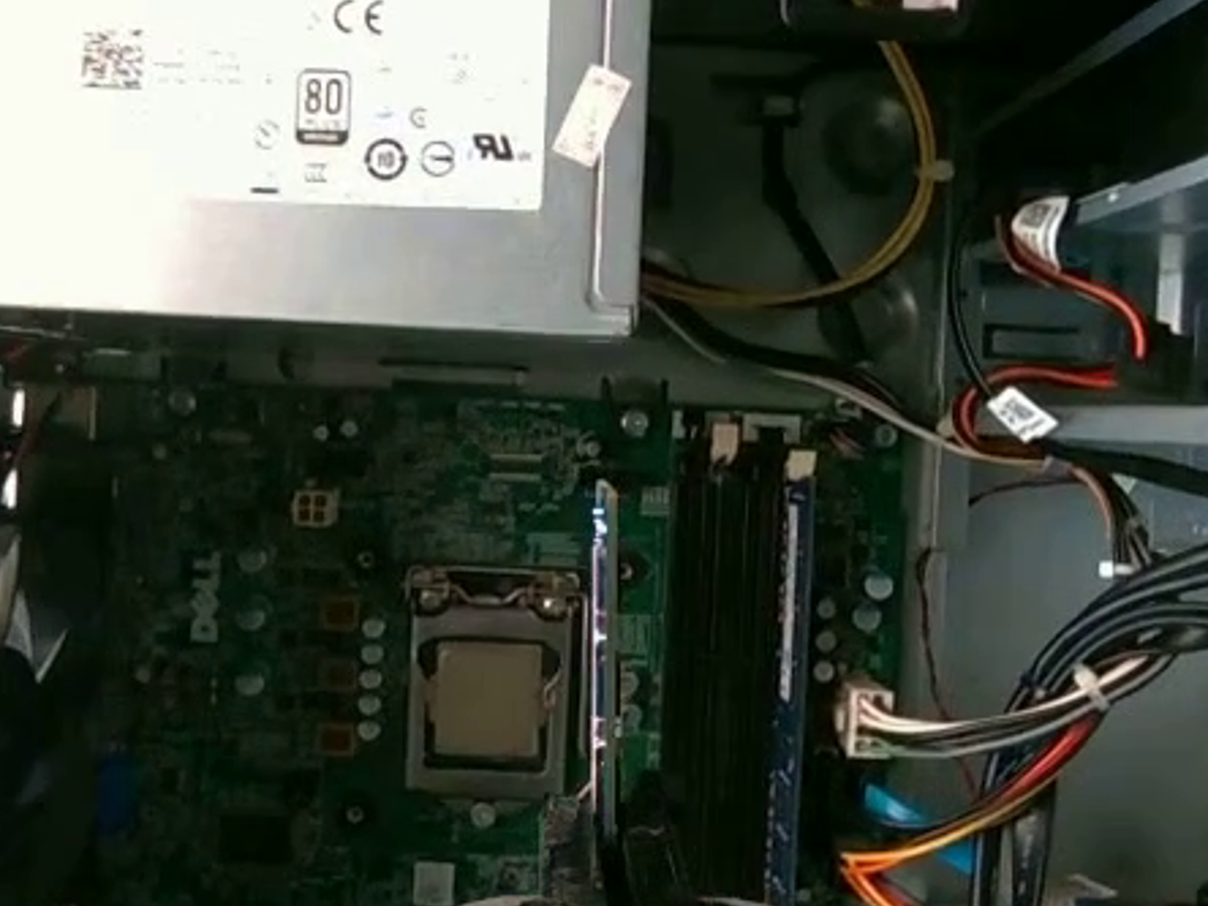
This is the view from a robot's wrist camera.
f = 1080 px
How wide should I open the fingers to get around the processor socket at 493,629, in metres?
Approximately 0.044 metres
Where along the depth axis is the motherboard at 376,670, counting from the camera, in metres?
Approximately 0.312 metres
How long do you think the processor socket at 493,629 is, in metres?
Approximately 0.066 metres
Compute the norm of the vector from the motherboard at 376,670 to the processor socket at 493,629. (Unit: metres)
Approximately 0.036 metres
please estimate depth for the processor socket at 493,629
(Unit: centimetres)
Approximately 31.0 centimetres
